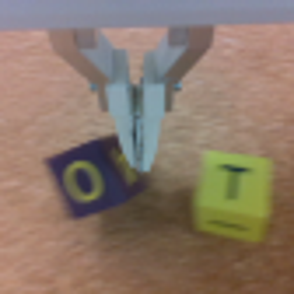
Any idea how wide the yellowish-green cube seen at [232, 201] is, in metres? 0.034 m.
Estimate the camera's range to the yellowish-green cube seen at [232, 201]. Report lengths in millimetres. 182 mm.
